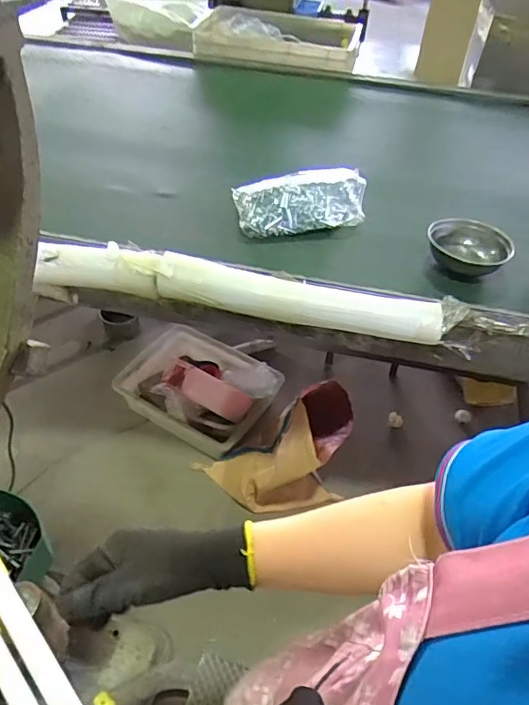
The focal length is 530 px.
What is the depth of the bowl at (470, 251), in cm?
104.1
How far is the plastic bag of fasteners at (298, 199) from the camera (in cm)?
110.8
